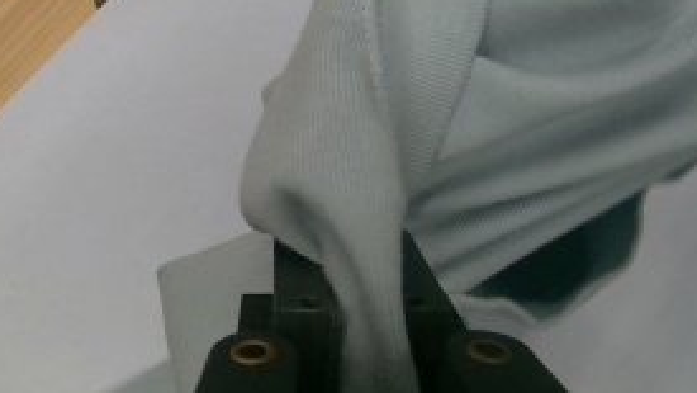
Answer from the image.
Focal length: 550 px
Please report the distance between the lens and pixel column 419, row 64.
9.6 cm.
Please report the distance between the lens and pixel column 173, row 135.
33.6 cm.
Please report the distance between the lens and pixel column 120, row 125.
33.8 cm.
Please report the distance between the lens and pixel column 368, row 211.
8.8 cm.
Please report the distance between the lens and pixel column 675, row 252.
31.6 cm.
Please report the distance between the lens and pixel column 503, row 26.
10.0 cm.
